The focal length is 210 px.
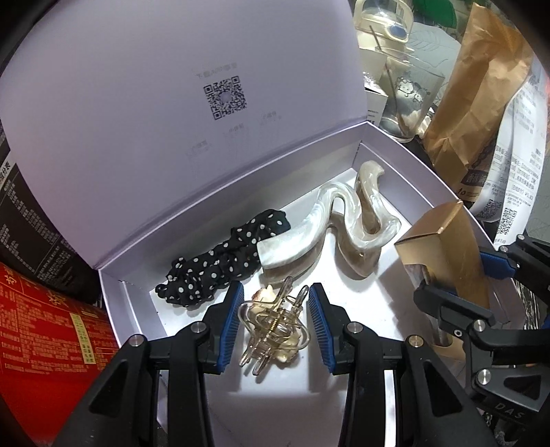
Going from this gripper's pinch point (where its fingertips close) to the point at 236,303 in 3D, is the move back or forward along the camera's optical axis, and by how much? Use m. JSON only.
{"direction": "back", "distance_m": 0.031}

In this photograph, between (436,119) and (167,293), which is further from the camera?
(436,119)

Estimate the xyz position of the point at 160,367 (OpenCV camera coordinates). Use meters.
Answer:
(-0.046, 0.054, 0.063)

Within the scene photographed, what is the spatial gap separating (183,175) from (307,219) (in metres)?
0.075

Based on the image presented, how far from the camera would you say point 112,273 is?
3.86 inches

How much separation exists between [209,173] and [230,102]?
1.53 inches

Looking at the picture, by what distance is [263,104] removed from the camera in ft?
0.320

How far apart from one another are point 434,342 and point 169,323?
0.659 ft

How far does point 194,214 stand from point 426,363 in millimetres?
132

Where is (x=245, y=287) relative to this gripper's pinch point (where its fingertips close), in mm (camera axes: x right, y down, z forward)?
(-19, 3, 10)

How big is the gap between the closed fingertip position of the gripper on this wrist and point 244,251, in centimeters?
2.9

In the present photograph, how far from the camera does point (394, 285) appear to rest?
13.8 centimetres

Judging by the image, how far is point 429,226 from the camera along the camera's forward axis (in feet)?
0.294

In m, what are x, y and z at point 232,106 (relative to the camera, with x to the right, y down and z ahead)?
(-0.021, -0.063, 0.090)

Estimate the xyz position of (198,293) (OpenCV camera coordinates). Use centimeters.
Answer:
(-4.6, 3.7, 12.1)

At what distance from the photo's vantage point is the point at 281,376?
0.113 meters

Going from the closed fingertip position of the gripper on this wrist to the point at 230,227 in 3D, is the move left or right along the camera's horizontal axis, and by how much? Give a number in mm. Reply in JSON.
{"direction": "left", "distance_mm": 29}

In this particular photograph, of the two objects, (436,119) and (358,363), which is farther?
(436,119)

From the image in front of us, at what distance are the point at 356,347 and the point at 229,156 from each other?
107mm

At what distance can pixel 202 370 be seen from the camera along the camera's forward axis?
2.44 inches

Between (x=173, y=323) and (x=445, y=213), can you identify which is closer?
(x=445, y=213)

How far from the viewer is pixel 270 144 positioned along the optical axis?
0.114 meters

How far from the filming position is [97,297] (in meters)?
0.132

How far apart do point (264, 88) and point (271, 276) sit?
10.8 centimetres

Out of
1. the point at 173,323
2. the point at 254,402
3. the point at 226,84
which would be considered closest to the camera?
the point at 226,84

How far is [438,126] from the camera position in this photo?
0.560 feet

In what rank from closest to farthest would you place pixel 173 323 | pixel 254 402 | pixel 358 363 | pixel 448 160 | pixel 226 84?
1. pixel 358 363
2. pixel 226 84
3. pixel 254 402
4. pixel 173 323
5. pixel 448 160
